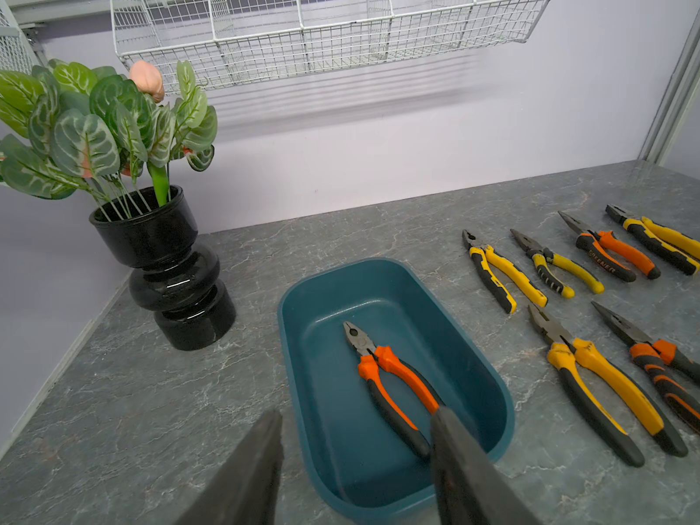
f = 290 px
Looking at this photo, what's the depth of the spot at pixel (x=262, y=241)? Tell me briefly.
=> The spot at pixel (x=262, y=241) sits about 0.591 meters away.
Camera-to-spot at pixel (x=36, y=23) range? Tell me briefly.
=> It's roughly 0.443 meters from the lens.
Q: distance between the spot at pixel (x=558, y=502) and the spot at pixel (x=63, y=362)? Tell me briefly.
=> Best guess: 0.585 meters.
